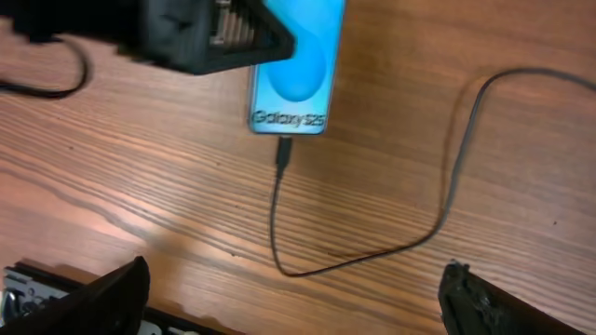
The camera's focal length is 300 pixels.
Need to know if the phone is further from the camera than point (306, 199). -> No
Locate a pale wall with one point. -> Not in frame
